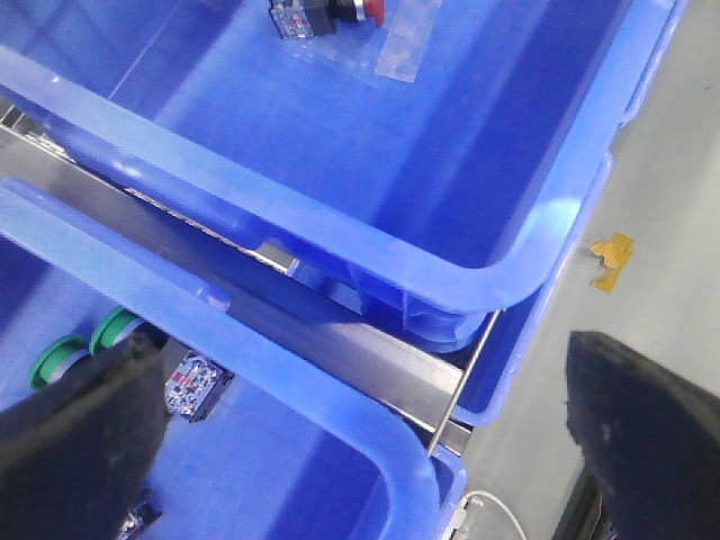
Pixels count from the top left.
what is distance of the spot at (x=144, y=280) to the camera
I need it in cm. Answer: Around 19.7 centimetres.
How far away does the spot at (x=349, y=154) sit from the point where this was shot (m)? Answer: Approximately 0.371 metres.
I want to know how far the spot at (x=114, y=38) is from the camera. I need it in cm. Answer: It's roughly 38.6 centimetres from the lens.
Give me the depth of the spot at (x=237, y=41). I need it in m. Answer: Approximately 0.409 metres.
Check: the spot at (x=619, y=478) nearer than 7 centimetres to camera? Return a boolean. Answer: false
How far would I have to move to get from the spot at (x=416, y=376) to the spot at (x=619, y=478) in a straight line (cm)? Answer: ~22.4 centimetres
